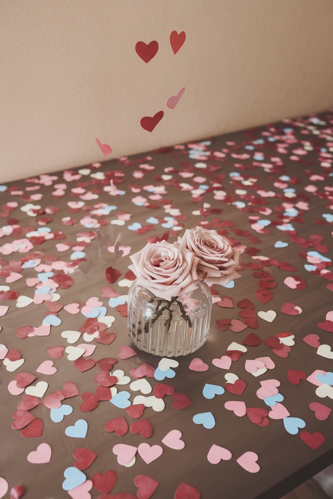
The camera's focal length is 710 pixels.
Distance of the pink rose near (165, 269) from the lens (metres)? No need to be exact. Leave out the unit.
0.74
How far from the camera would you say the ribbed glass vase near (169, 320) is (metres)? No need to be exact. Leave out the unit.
0.78
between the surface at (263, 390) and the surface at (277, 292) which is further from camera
surface at (277, 292)
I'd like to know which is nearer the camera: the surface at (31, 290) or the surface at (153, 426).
surface at (153, 426)
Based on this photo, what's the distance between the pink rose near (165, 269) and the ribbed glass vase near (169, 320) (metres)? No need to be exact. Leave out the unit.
0.07
